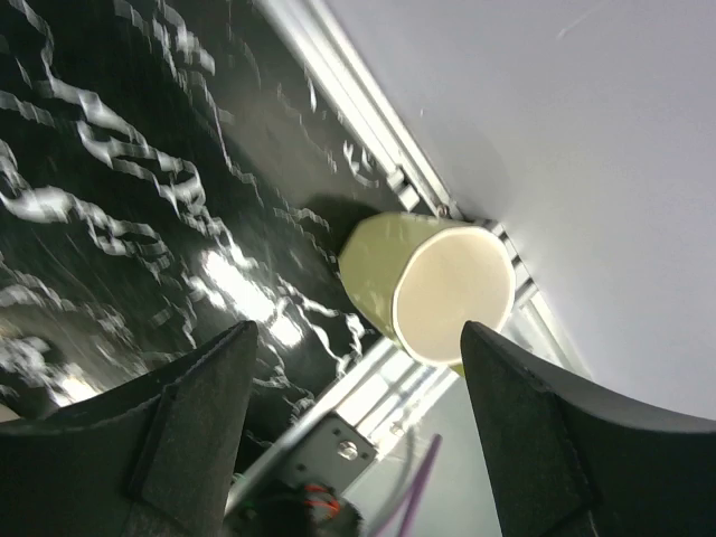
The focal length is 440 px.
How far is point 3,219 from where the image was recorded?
0.25 metres

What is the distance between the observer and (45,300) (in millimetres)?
265

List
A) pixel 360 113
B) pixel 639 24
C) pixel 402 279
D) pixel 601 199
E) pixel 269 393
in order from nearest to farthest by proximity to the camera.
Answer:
pixel 639 24 < pixel 402 279 < pixel 601 199 < pixel 360 113 < pixel 269 393

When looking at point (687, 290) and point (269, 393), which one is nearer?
point (687, 290)

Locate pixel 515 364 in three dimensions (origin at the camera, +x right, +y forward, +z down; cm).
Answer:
(3.5, 10.1, 2.1)

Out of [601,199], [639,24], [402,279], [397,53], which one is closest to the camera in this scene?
[639,24]

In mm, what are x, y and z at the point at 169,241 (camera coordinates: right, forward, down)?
(-126, 286, -21)

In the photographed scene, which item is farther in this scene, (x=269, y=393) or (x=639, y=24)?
(x=269, y=393)

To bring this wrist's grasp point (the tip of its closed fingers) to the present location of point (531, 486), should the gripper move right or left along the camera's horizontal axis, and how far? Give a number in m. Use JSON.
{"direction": "right", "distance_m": 0.037}

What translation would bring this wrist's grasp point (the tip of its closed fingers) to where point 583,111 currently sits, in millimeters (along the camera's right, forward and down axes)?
(116, 76, -103)

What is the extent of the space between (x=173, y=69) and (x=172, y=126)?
0.110 feet

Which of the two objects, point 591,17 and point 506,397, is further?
point 591,17

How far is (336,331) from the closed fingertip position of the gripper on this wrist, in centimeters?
20.5

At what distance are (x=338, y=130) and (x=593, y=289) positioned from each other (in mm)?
241

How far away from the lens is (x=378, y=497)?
410 millimetres

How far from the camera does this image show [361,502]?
40.4 cm

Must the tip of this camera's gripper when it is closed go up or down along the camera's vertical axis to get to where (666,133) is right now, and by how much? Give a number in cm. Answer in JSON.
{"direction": "up", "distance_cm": 8.4}

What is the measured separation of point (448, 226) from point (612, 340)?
25.6 centimetres

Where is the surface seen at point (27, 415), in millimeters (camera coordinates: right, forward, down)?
(-214, 276, 91)

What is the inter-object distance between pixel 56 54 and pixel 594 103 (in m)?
0.29

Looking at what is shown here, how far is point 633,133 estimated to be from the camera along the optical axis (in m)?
0.21

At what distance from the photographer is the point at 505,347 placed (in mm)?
114

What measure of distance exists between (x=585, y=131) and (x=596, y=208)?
6.3cm

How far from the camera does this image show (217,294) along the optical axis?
0.31 m

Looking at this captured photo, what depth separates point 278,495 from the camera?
0.35 meters

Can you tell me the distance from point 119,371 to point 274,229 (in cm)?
14.2

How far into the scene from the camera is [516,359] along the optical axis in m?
0.10
